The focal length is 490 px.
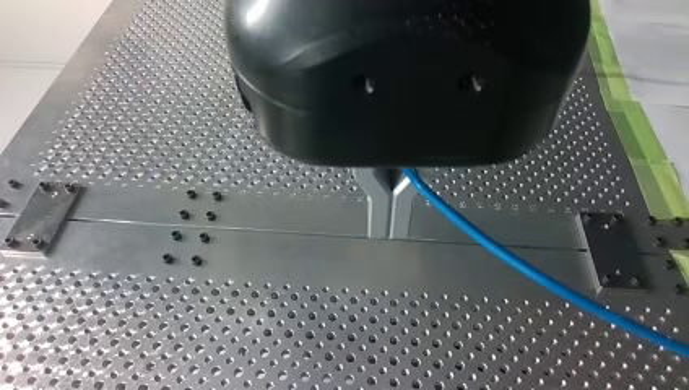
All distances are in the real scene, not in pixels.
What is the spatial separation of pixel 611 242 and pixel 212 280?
42.7cm

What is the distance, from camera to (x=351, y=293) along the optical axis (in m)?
0.498

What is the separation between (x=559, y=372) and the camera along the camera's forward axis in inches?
17.68

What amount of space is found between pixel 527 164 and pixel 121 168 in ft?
1.642

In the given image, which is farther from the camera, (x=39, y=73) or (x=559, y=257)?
(x=39, y=73)

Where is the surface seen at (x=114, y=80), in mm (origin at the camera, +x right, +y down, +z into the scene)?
(-339, -187, 714)

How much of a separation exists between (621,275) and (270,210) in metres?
0.381

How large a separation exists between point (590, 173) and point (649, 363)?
0.243 metres

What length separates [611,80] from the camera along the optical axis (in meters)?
0.730

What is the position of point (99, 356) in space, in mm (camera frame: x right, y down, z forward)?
(-229, 134, 454)

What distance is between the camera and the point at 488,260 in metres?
0.526

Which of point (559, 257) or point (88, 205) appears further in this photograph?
point (88, 205)

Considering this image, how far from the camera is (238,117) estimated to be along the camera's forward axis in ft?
2.192

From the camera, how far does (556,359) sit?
1.499 feet

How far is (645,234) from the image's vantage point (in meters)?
0.550

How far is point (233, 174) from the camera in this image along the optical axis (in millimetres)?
600

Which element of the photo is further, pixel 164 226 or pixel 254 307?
pixel 164 226
